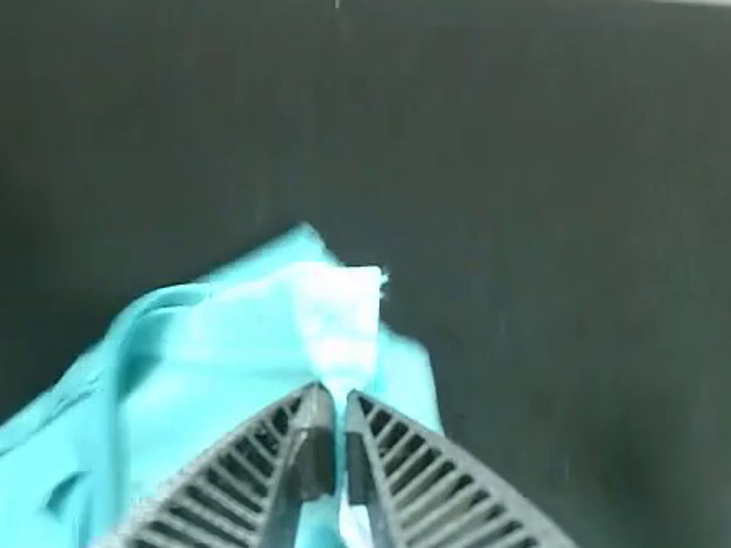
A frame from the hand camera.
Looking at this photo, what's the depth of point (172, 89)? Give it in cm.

~51.6 cm

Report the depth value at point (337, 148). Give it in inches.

~18.1 in

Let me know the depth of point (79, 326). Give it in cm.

~44.5 cm

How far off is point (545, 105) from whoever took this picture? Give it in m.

~0.414 m

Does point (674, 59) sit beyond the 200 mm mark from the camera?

yes

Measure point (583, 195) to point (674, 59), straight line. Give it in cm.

~9.0 cm

